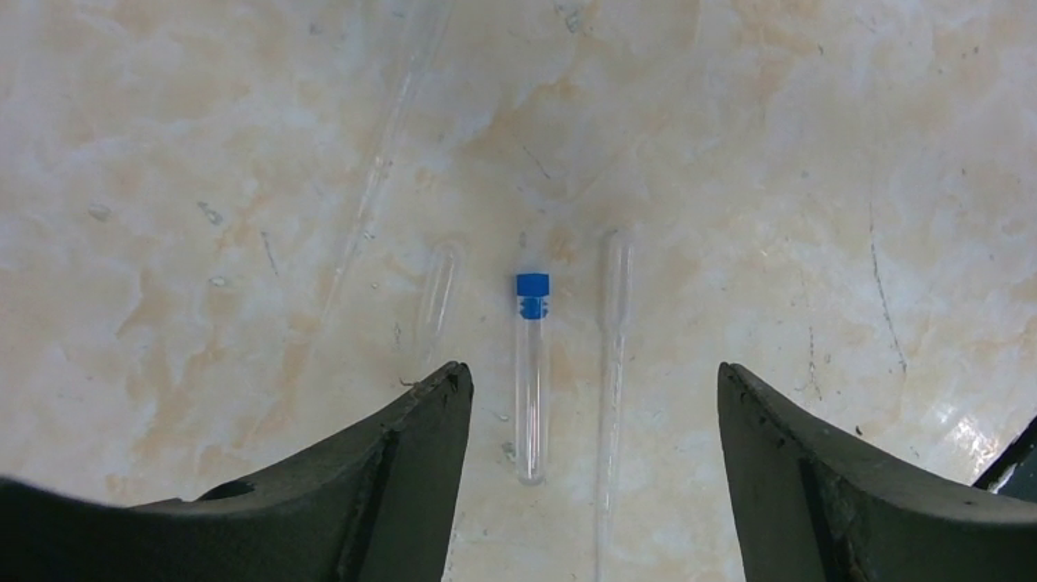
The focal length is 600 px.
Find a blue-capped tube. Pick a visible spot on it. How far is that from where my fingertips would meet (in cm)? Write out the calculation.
Where the fingertips would meet: pixel (593, 379), depth ≈ 14.9 cm
Blue-capped tube: pixel (533, 378), depth ≈ 24.0 cm
Forward = object depth − fingertip depth = 24.0 − 14.9 = 9.1 cm
Right of the fingertips ≈ -2.4 cm
Down from the fingertips ≈ 1.1 cm
Distance = √(forward² + right² + down²) = √(9.1² + (-2.4)² + 1.1²) = 9.5 cm
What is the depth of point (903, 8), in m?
0.24
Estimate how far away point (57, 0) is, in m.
0.21
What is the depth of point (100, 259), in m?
0.22
